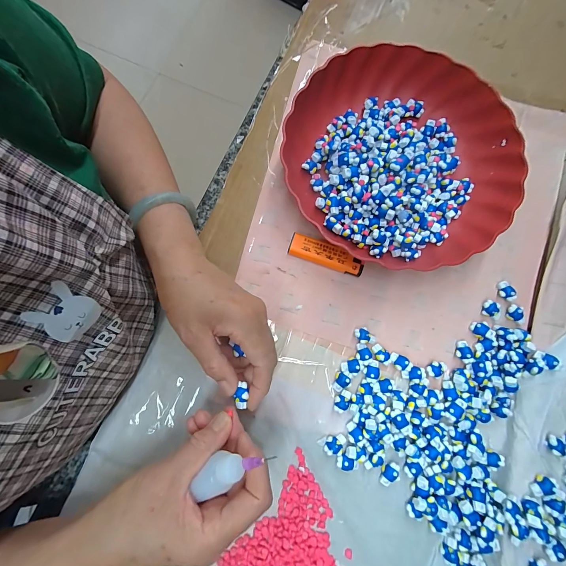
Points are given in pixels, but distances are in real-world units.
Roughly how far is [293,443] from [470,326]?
0.218m

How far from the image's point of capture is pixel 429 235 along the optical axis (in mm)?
309

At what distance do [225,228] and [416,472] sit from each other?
306 millimetres

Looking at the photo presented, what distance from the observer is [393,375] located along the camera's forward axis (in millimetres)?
300

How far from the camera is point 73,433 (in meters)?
0.225

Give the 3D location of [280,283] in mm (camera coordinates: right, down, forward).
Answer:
(-3, 1, 309)

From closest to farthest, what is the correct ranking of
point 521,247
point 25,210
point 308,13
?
point 25,210, point 521,247, point 308,13

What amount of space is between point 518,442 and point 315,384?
198 mm

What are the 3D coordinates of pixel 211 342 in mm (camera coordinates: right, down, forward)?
(-56, 46, 228)

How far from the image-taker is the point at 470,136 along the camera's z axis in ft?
1.127

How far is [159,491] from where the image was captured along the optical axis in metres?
0.187

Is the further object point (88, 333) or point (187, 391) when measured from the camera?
point (187, 391)

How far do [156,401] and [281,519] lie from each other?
15.8 cm

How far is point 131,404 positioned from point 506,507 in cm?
35.0

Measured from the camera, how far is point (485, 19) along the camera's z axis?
407mm

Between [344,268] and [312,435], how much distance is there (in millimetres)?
168

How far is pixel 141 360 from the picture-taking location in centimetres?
28.2

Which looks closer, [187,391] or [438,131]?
[187,391]

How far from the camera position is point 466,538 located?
26.5 cm

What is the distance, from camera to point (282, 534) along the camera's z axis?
26.2cm

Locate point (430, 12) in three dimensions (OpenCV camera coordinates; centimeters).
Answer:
(19.6, -35.9, 38.9)

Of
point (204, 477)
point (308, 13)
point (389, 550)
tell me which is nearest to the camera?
point (204, 477)
